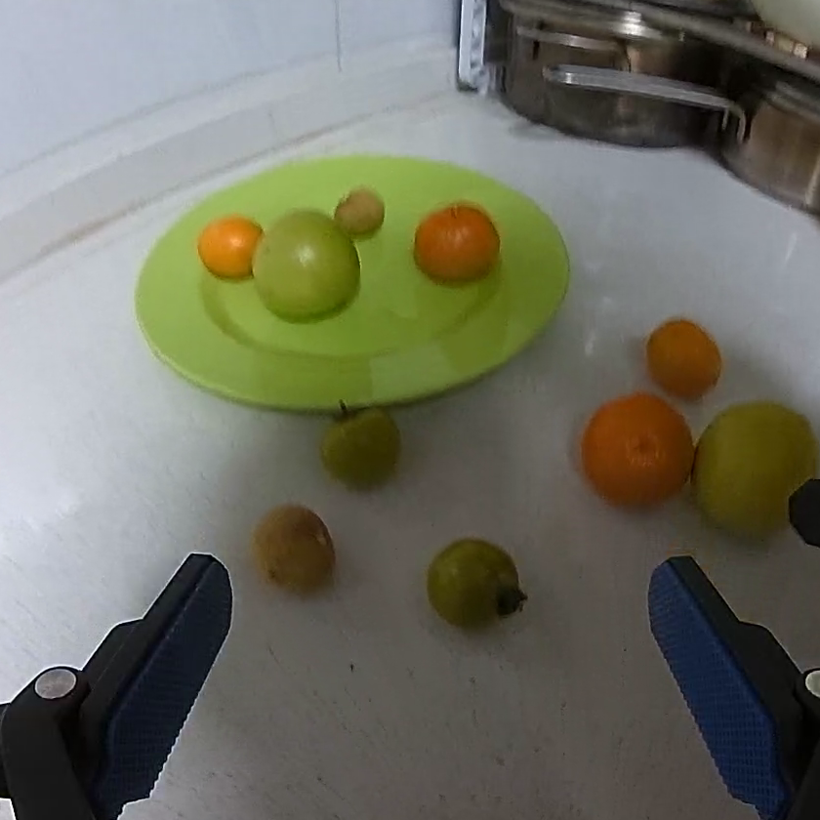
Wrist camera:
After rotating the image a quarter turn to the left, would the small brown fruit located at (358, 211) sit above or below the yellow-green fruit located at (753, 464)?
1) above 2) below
2
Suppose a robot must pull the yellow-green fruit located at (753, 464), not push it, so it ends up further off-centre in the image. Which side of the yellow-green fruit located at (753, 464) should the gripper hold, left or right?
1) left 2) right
2
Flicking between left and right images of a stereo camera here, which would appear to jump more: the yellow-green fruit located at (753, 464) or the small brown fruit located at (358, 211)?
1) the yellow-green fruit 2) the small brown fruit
1
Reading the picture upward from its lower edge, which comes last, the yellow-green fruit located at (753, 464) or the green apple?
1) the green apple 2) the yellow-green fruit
1
